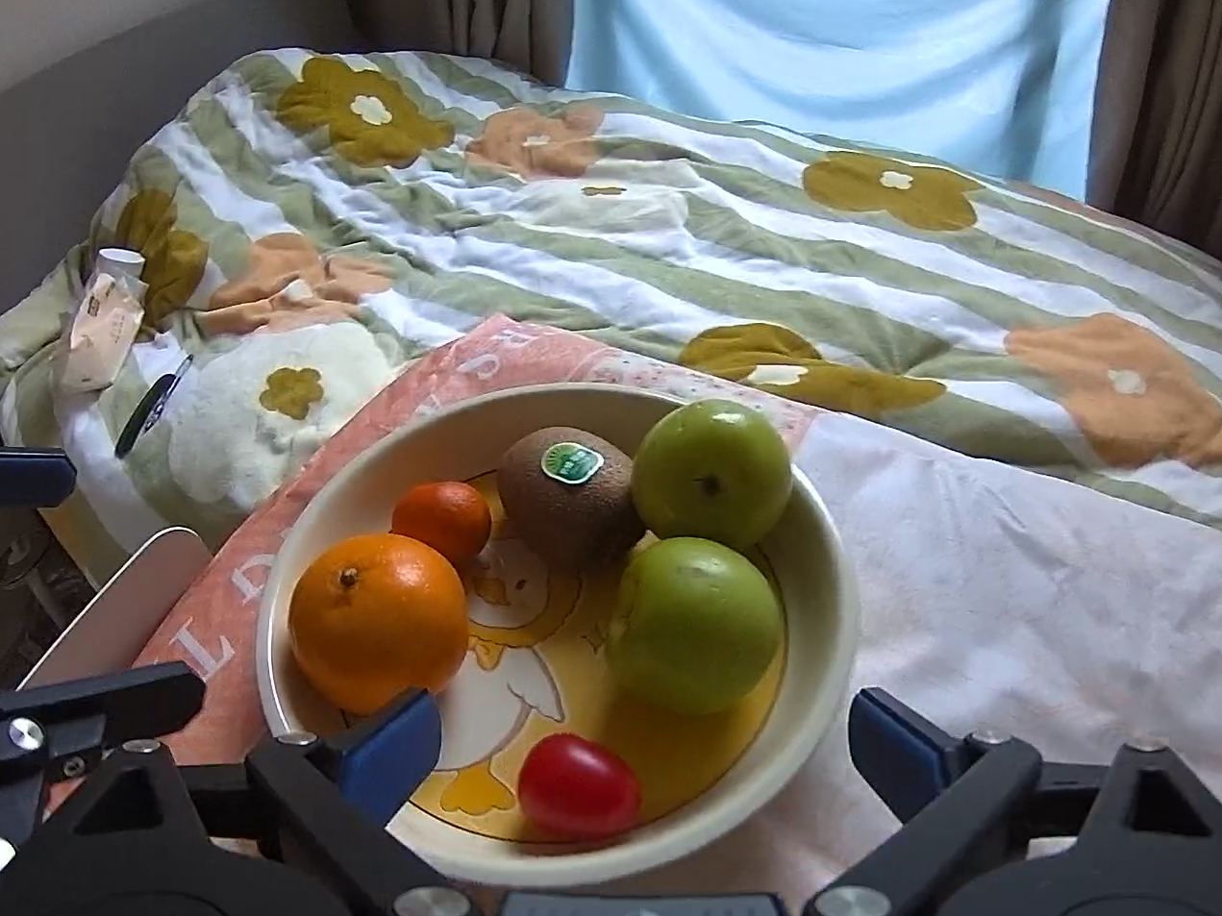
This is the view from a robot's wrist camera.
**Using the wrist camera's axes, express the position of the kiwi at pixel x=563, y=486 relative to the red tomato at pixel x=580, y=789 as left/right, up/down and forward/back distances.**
Left by 10 mm, then up by 85 mm, then forward by 59 mm

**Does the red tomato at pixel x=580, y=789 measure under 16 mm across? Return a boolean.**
False

